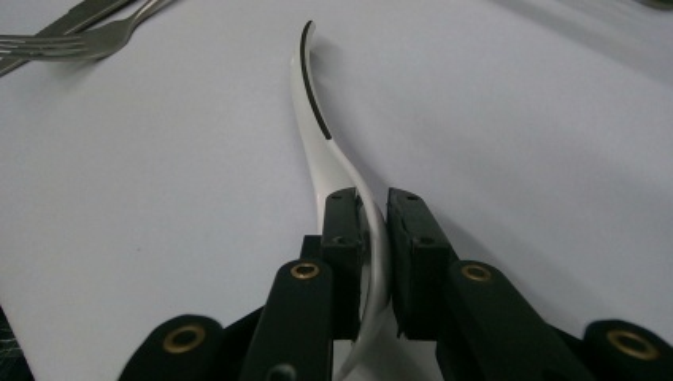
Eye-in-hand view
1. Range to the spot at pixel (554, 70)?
~5.0 inches
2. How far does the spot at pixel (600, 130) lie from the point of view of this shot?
~4.5 inches
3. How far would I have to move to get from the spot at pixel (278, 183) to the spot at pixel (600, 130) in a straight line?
~4.4 inches
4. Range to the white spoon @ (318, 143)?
~4.6 inches
